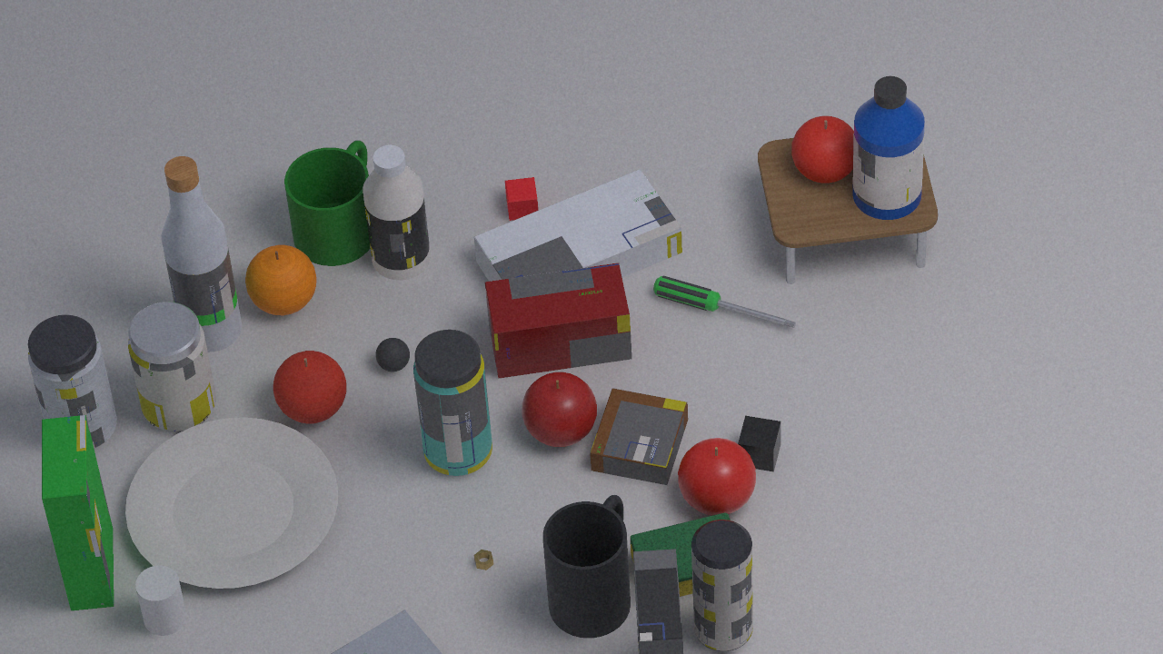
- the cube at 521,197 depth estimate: 3.61 metres
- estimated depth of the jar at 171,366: 3.40 metres
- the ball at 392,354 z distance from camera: 3.49 metres
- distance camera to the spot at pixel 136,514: 3.40 metres
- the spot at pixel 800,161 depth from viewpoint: 3.52 metres
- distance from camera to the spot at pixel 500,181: 3.66 metres
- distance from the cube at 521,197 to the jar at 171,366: 0.41 metres
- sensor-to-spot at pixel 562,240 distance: 3.56 metres
